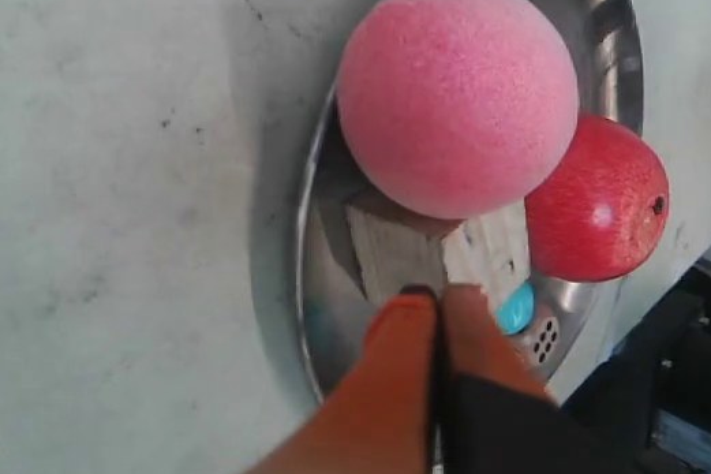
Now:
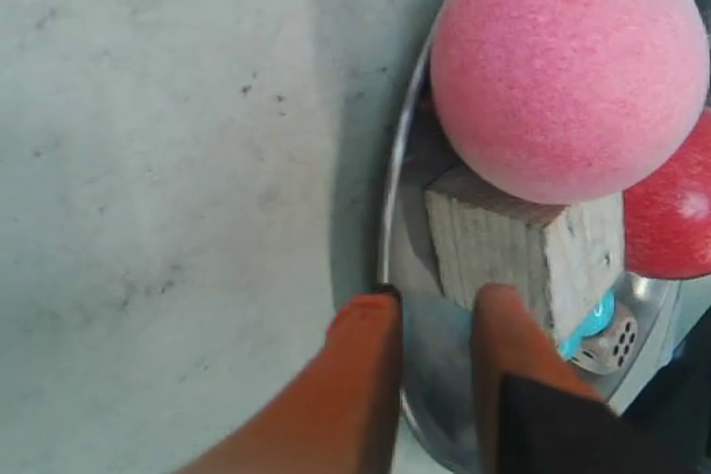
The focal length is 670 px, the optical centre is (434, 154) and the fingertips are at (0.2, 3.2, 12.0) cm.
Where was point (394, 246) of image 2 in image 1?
[309, 256]
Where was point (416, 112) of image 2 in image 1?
[328, 137]
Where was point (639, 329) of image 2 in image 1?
[562, 328]
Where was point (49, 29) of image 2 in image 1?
out of view
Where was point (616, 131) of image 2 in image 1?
[487, 158]
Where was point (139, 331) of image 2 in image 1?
[65, 333]
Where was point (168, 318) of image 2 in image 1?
[92, 322]
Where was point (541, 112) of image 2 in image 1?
[421, 142]
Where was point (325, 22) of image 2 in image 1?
[242, 62]
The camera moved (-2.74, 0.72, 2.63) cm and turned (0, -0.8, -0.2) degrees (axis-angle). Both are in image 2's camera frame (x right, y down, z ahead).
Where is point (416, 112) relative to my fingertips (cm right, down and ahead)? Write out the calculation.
In image 1: (328, 137)
Lens distortion: small
Corrected for the turn = (328, 137) rotated by (0, 0.8, 0.2) degrees = (338, 137)
Parallax in x = 338 − 416 = -78 px
Pixels from centre = 338 − 434 = -96 px
Depth = (focal length × move right − pixels from centre × move ahead) / parallax = (670 × (-2.74) − (-96) × 2.63) / (-78) = (-1835.8 − (-252.48)) / (-78) = -1583.32 / (-78) = 20.3 cm
Right of the camera = (x − centre x) × depth / focal length = (416 − 434) × 20.3 / 670 = -0.5 cm
Down from the camera = (y − centre y) × depth / focal length = (112 − 154) × 20.3 / 670 = -1.3 cm
From the fingertips = (right, down, depth) − fingertips = (-0.5, -1.3, 20.3) − (0.2, 3.2, 12.0) = (-0.7, -4.5, 8.3) cm
Would closing now pinch that exact spot? no
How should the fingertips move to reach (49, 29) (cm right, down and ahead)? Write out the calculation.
In image 1: out of view, so can't triangulate
Estimated depth ≈ 13.4 cm
Right of the camera = (x − centre x) × depth / focal length = (49 − 434) × 13.4 / 670 = -7.7 cm
Down from the camera = (y − centre y) × depth / focal length = (29 − 154) × 13.4 / 670 = -2.5 cm
From the fingertips = (right, down, depth) − fingertips = (-7.7, -2.5, 13.4) − (0.2, 3.2, 12.0) = (-7.9, -5.7, 1.4) cm
Would closing now pinch that exact spot? no
